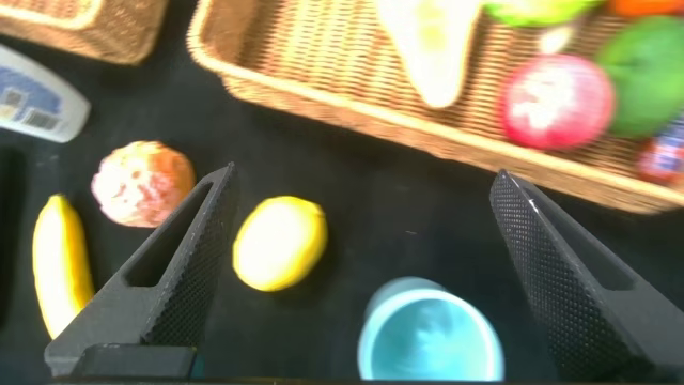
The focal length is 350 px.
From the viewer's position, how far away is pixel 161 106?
0.332m

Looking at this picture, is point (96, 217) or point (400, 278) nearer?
point (400, 278)

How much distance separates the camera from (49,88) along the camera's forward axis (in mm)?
295

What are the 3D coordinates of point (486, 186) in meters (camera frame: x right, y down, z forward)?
(0.127, -0.008, 0.298)

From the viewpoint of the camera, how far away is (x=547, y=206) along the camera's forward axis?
100 mm

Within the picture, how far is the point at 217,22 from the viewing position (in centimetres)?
27.3

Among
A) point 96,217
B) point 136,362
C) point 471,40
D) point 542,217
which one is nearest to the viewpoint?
point 136,362

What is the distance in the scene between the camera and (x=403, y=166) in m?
0.307

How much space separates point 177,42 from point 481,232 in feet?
1.100

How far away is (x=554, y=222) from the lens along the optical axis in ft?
0.315

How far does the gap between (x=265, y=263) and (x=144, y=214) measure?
0.113m

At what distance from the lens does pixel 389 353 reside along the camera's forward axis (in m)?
0.280

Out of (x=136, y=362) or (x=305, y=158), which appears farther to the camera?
(x=305, y=158)

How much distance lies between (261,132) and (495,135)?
20.6 centimetres

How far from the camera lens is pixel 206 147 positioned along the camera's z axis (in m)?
0.325

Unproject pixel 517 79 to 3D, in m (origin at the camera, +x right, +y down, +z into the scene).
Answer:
(0.124, -0.081, 0.241)

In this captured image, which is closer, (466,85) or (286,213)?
(286,213)

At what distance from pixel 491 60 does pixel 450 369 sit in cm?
25.7

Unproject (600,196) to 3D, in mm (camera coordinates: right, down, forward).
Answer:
(207, 0, 273)

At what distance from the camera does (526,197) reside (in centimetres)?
10.5

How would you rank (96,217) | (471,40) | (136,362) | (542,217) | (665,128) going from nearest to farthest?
1. (136,362)
2. (542,217)
3. (665,128)
4. (471,40)
5. (96,217)

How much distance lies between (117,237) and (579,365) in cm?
36.1

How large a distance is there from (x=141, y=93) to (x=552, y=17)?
34.9 cm
